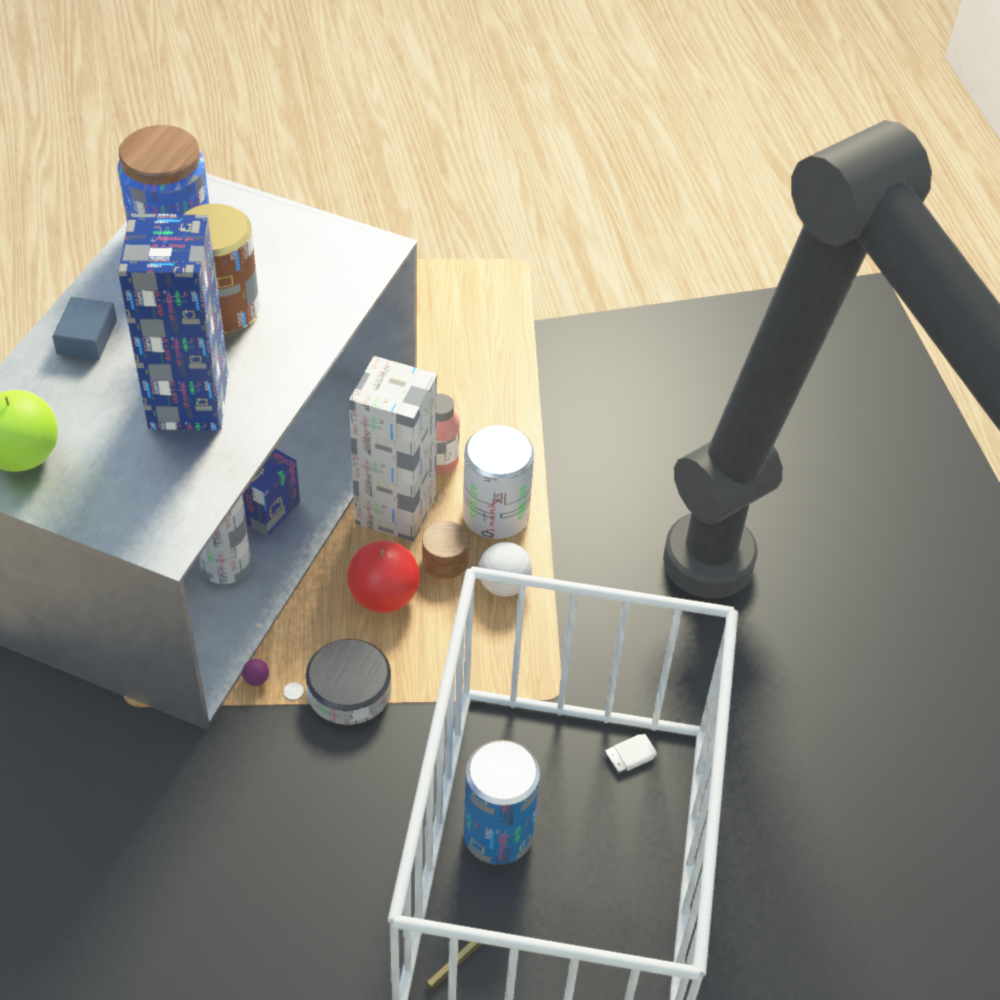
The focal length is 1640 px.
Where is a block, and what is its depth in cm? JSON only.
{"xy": [84, 328], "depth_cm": 158.8}
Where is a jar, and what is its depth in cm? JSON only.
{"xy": [161, 171], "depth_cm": 160.4}
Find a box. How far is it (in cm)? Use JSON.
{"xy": [175, 320], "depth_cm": 143.5}
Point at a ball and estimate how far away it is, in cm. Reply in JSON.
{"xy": [505, 561], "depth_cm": 170.2}
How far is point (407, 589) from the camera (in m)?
1.685
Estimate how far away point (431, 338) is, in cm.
198.1
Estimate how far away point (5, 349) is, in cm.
314.1
